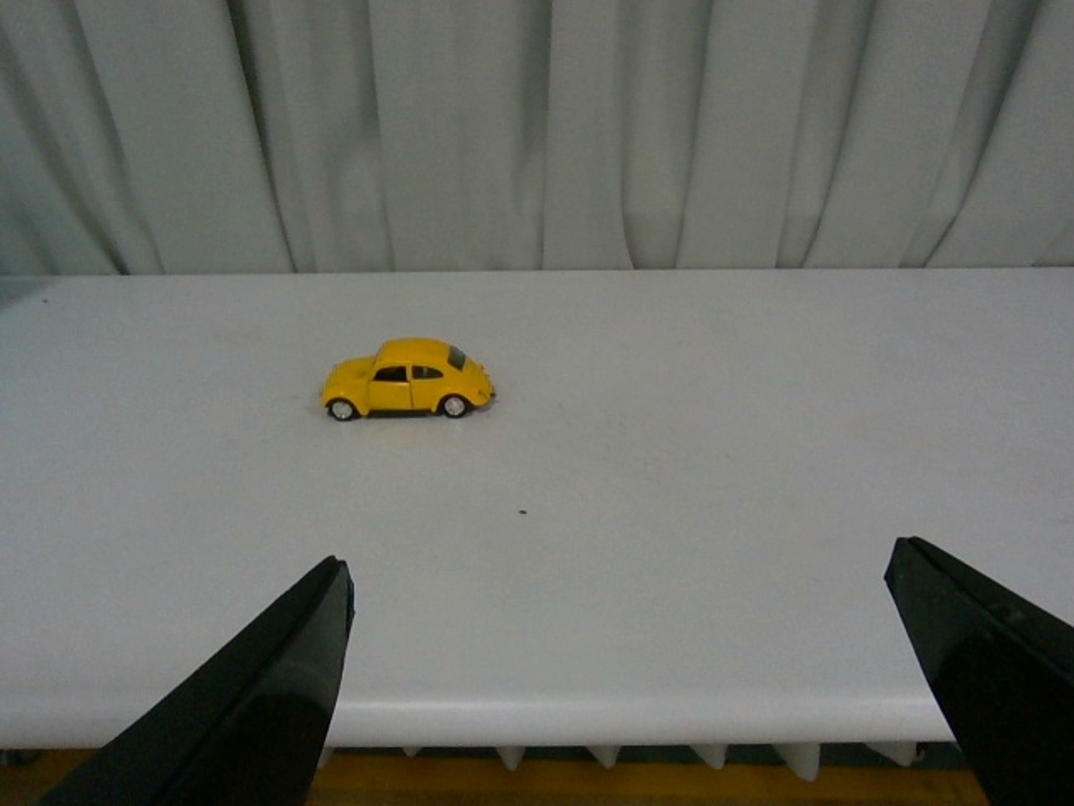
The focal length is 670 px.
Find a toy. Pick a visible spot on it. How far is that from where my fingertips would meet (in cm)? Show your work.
Where the fingertips would meet: pixel (590, 561), depth ≈ 10.0 cm
Toy: pixel (415, 373), depth ≈ 46.0 cm
Forward = object depth − fingertip depth = 46.0 − 10.0 = 36.0 cm
Right of the fingertips ≈ -9.2 cm
Down from the fingertips ≈ -4.8 cm
Distance = √(forward² + right² + down²) = √(36.0² + (-9.2)² + (-4.8)²) = 37.5 cm
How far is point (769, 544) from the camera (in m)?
0.382
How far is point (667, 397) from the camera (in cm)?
52.1
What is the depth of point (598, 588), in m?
0.357
